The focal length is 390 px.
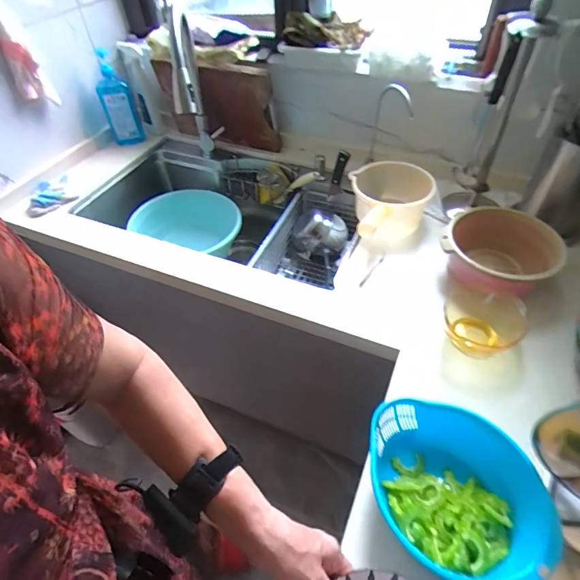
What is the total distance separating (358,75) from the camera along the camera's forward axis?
1000 mm

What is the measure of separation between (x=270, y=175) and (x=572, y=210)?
777 millimetres

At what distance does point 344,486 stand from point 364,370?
16.82 inches

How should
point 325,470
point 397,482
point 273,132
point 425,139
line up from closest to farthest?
point 397,482
point 425,139
point 273,132
point 325,470

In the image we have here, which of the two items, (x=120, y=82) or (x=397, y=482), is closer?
(x=397, y=482)

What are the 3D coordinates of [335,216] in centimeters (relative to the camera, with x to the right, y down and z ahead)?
(13.2, -21.2, 111.7)

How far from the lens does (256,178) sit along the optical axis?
1.20 m

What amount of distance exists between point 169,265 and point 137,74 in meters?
0.76

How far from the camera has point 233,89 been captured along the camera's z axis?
1135 mm

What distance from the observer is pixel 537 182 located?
2.892 ft

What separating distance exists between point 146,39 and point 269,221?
25.79 inches

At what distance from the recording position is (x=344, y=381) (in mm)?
1252

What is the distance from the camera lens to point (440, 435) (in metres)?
0.56

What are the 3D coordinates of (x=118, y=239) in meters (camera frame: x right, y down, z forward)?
(-0.425, -0.125, 0.961)

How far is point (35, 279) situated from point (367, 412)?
1.14 metres

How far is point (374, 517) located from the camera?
21.06 inches

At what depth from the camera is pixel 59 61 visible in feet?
3.88

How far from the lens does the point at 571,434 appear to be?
56.5 centimetres

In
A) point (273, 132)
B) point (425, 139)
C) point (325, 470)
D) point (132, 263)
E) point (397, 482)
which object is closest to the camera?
point (397, 482)

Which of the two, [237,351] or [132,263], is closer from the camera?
[132,263]

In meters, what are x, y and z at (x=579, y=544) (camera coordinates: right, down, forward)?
(0.366, 0.321, 0.491)

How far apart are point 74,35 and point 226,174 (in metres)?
0.58

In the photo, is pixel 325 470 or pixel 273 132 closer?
pixel 273 132
